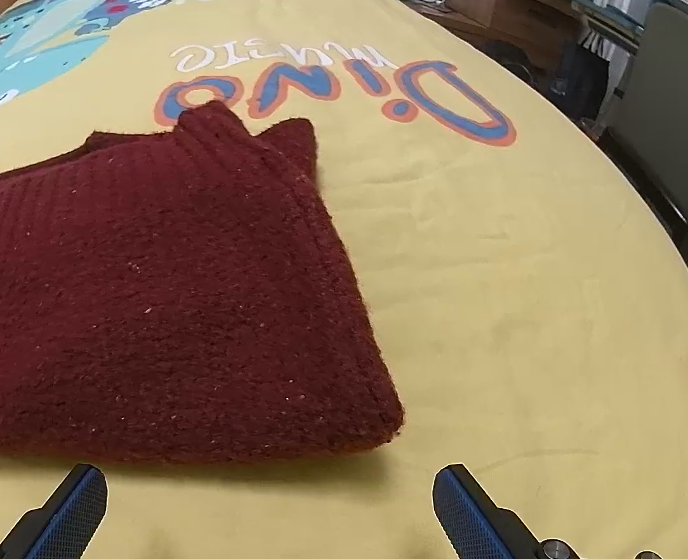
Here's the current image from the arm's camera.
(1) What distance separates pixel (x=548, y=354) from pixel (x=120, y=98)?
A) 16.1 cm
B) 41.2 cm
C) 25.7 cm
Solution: B
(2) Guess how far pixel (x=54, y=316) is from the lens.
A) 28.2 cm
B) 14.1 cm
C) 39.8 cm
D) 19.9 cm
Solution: B
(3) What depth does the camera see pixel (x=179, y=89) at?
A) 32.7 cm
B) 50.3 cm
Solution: A
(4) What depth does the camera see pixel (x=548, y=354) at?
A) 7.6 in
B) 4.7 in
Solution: A
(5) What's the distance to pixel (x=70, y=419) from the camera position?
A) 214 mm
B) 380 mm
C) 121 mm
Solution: C
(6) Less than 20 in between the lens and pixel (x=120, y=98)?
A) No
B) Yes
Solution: B
